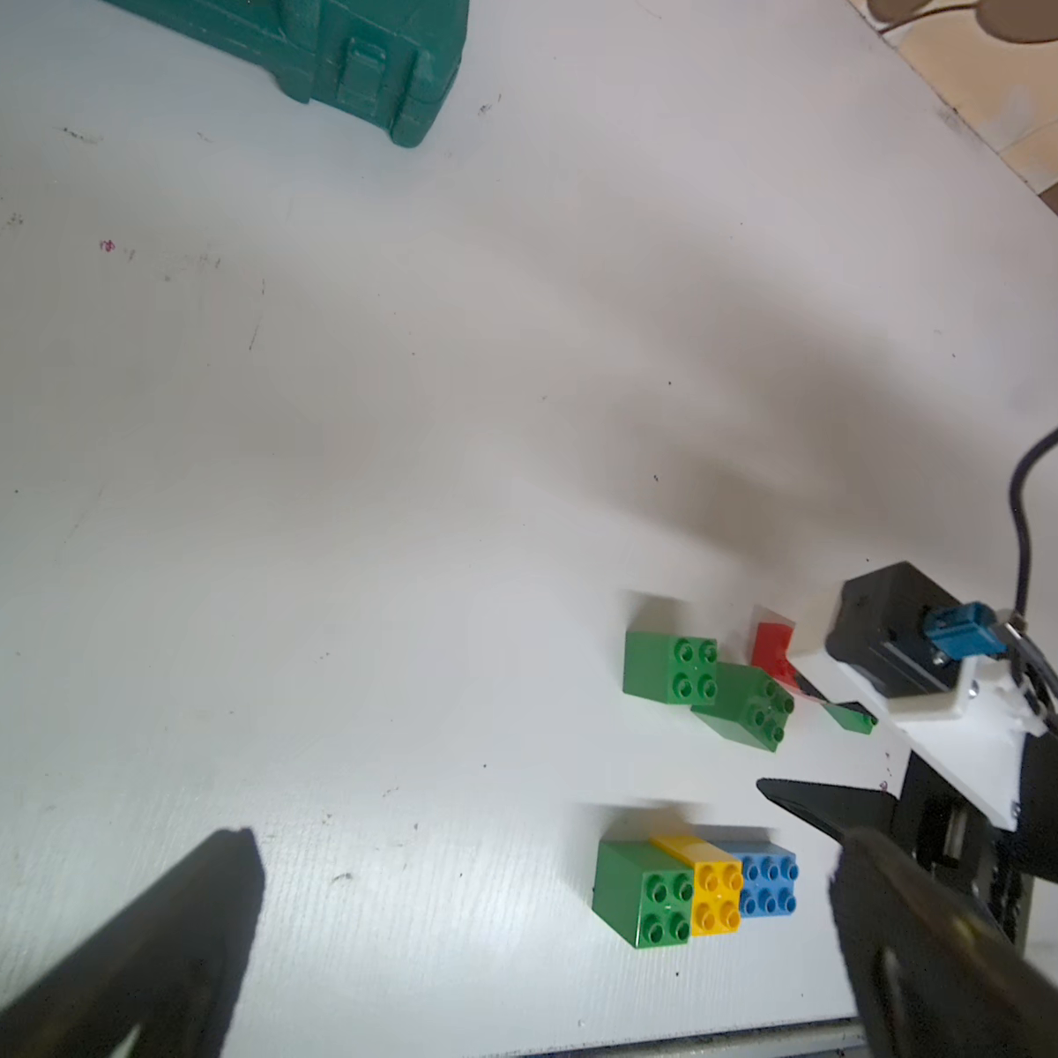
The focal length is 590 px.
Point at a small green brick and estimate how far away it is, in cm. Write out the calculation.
Position in the image: (640, 897)
Edge pixels: (593, 891), (690, 899)
Size in the image = sqrt((690 - 593)^2 + (899 - 891)^2) = 97 px
Real size: about 4.8 cm
Depth = focal length * real size / size in the image = 590 * 4.8 / 97 = 29.2 cm
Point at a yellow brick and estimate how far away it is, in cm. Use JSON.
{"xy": [717, 868], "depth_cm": 29.0}
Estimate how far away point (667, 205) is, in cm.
36.6
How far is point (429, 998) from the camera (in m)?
0.258
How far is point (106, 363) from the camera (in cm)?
22.4
